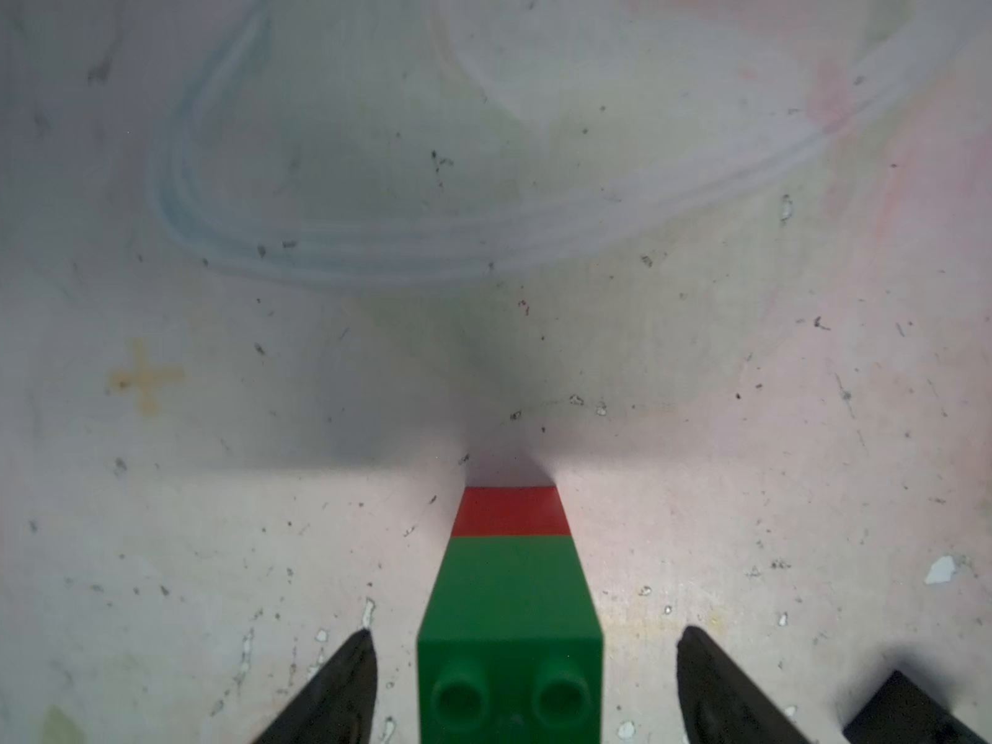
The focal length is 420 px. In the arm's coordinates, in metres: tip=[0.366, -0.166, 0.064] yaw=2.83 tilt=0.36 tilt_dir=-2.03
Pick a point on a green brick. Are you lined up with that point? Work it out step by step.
Green brick: pixel (510, 613)
Going straight down, the gripper lands at: (526, 634)
Offset right in the picture ≈ -0.003 m
Offset up in the picture ≈ 0.016 m
Picture right, in the arm's axes = (cos(yaw), sin(yaw)) = (cos(2.83), sin(2.83)) = (-0.952, 0.307)
Picture up, in the arm's axes = (-sin(yaw), cos(yaw)) = (-0.307, -0.952)
Move = offset right × picture right + offset up × picture up = -0.003 × (-0.952, 0.307) + 0.016 × (-0.307, -0.952) = (-0.002, -0.016) m
Goal = tip + move = (0.366, -0.166) + (-0.002, -0.016) = (0.364, -0.182) m
Length of the move = √((-0.002)² + (-0.016)²) = 0.016 m
Lined up (within 0.02 m)? 0.016 < 0.02, so yes
